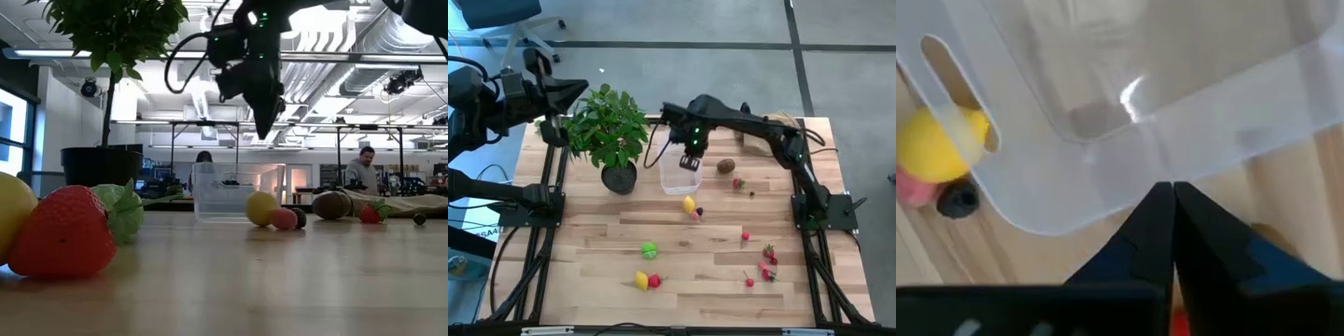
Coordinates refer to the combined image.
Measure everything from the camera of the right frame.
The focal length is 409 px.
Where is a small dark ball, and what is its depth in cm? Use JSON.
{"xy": [958, 200], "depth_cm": 24.8}
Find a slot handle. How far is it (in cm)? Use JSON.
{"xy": [949, 72], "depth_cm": 24.1}
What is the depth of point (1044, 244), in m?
0.278
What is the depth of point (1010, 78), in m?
0.240
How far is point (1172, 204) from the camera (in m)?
0.090
